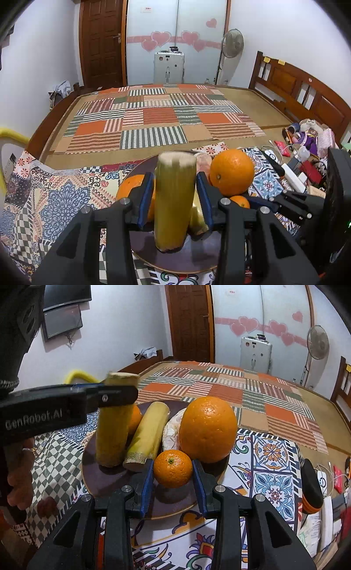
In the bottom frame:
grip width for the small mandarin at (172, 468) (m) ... 0.031
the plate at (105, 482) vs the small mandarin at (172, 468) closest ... small mandarin
